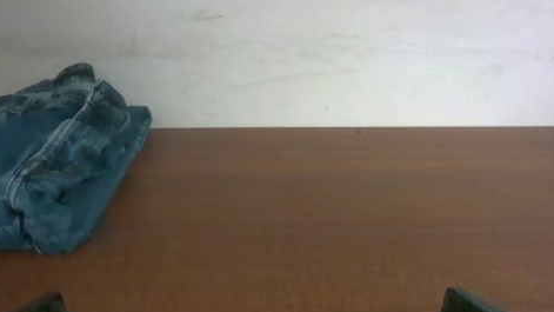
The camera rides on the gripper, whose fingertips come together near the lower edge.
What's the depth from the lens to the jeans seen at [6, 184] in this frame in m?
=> Close to 0.328 meters.
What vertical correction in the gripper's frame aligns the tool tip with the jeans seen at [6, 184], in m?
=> Go 0.079 meters down.
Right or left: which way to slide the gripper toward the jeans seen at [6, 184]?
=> Easy: left.
